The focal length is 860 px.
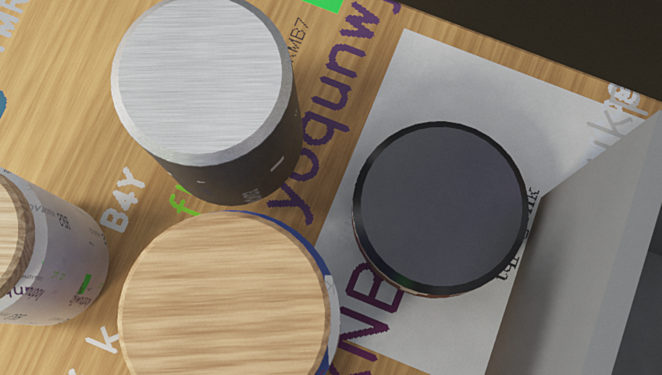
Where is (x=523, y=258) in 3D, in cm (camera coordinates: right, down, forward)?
(9.7, 3.6, 43.6)

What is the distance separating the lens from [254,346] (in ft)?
0.98

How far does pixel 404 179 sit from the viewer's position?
0.41m

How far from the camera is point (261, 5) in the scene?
1.538 feet

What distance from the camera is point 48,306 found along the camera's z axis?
383 mm

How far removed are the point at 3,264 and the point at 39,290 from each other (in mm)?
34

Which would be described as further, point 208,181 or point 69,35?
point 69,35

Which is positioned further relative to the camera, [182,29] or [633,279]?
[182,29]

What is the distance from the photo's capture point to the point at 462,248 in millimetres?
409

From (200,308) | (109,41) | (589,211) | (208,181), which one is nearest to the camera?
(200,308)

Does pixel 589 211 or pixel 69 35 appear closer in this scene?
pixel 589 211

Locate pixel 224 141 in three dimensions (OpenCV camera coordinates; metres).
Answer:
(-0.042, -0.018, 0.342)

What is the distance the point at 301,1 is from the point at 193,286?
217 mm

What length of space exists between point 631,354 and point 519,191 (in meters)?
0.10

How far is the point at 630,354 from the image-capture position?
43.0 cm

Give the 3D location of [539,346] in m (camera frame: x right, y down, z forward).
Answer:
(0.080, 0.061, 0.335)

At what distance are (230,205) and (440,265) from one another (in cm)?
11.2

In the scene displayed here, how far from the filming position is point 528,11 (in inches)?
36.24

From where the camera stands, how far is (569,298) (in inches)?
12.32

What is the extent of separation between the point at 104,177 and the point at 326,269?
0.588ft

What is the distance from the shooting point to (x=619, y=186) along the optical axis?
0.977 feet

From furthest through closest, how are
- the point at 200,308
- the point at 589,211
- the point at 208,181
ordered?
the point at 208,181
the point at 589,211
the point at 200,308

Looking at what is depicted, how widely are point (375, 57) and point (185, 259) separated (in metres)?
0.20
